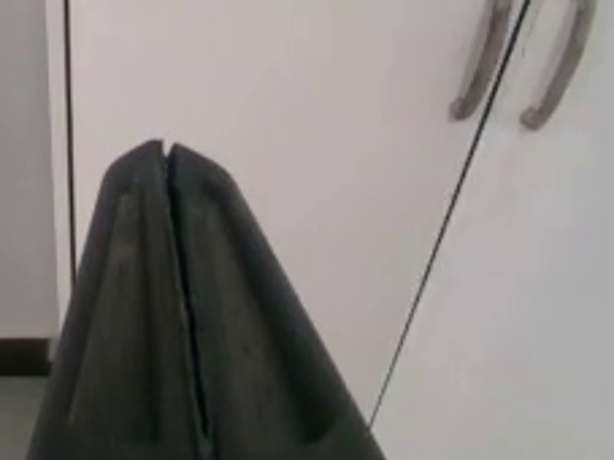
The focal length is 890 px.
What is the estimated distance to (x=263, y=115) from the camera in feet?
1.84

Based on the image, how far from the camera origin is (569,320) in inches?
29.90

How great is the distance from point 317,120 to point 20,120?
1.415 feet

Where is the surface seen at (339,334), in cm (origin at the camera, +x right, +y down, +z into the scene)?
(2.1, 8.1, 73.4)

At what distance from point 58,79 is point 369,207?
23.4cm

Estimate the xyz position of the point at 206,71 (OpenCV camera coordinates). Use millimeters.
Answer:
(-60, -93, 530)

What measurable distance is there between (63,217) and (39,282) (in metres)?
0.50

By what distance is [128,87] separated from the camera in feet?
1.73

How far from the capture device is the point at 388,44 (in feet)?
1.78

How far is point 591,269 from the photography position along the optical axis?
2.355ft

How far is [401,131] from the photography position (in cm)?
59.2

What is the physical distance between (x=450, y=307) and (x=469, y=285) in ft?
0.09

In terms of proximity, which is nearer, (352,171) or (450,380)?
(352,171)

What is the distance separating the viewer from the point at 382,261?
680 mm

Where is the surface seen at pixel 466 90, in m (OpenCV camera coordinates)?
(0.090, -0.083, 0.571)

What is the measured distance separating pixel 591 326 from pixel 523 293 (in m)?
0.08

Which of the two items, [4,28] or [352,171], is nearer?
[352,171]

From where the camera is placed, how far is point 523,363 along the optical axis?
0.80 metres

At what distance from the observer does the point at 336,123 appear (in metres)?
0.58

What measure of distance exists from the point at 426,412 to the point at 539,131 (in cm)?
31.6
